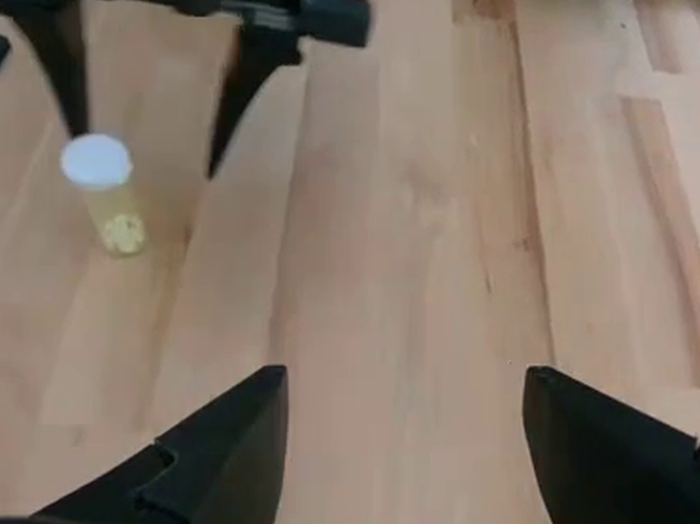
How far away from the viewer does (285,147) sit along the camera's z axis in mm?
355

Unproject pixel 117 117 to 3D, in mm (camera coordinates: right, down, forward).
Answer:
(-133, -82, 356)

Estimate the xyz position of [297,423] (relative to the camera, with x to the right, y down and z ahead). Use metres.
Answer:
(-0.023, 0.071, 0.270)

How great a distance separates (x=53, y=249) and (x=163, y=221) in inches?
2.13

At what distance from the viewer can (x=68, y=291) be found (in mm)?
294

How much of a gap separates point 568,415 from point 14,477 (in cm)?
24.1

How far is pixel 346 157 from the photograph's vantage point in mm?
355

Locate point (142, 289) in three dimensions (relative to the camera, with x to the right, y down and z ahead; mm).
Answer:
(-100, 13, 298)

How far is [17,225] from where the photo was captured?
1.019ft

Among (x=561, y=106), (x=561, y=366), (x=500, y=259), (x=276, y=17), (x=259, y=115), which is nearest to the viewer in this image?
(x=276, y=17)

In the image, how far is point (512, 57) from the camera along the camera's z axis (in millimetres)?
416

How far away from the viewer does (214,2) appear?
259 millimetres

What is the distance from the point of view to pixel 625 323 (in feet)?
1.03

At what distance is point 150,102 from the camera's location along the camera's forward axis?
36.4cm

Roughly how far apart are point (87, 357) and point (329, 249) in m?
0.13

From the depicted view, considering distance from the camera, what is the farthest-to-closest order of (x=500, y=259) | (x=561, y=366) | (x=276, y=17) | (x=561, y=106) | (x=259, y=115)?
1. (x=561, y=106)
2. (x=259, y=115)
3. (x=500, y=259)
4. (x=561, y=366)
5. (x=276, y=17)

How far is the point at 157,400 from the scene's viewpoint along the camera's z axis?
0.884ft

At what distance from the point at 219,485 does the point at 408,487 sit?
8.24 inches

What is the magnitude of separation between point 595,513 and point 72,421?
0.781ft

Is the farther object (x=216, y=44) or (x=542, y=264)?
(x=216, y=44)

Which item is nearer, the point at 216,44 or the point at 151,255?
the point at 151,255

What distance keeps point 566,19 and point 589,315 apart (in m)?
0.24

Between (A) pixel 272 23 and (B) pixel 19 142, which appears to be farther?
(B) pixel 19 142
